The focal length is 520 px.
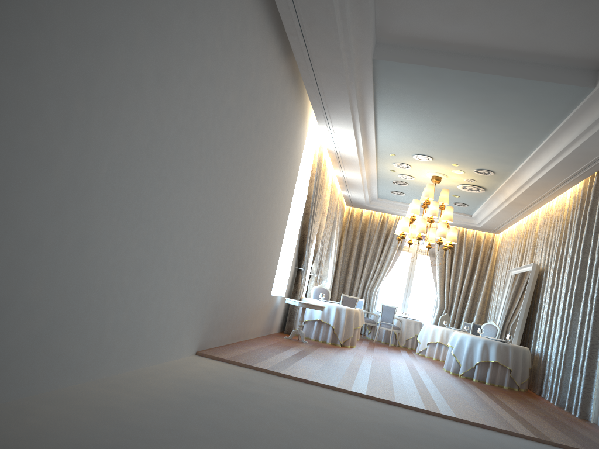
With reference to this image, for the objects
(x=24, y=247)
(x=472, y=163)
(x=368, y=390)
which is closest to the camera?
(x=24, y=247)

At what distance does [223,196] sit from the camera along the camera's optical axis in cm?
603

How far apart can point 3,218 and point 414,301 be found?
21.9m

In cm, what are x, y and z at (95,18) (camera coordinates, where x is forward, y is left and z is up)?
(317, 125, 126)

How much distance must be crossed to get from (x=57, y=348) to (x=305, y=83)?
566cm

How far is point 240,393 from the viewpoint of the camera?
4.64m

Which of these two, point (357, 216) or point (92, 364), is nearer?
point (92, 364)

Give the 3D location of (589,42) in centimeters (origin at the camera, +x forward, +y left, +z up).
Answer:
(616, -344, 216)

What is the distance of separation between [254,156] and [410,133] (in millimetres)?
4070

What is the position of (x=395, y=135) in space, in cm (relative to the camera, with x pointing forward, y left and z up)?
(1021, -188, 174)

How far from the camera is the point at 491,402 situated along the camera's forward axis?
7422 millimetres

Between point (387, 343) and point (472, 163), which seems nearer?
point (472, 163)

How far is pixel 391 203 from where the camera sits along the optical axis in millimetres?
16421

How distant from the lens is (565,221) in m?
10.4

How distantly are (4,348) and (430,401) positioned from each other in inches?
194

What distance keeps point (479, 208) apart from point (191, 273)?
11000 mm

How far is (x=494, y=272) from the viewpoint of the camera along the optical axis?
16.5 metres

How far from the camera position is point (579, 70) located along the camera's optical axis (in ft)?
22.2

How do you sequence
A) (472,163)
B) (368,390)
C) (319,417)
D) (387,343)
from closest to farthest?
(319,417) < (368,390) < (472,163) < (387,343)

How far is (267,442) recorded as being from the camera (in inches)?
134

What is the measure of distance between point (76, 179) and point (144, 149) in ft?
2.77

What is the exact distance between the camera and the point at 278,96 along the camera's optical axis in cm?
752

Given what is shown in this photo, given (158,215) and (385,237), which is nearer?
(158,215)
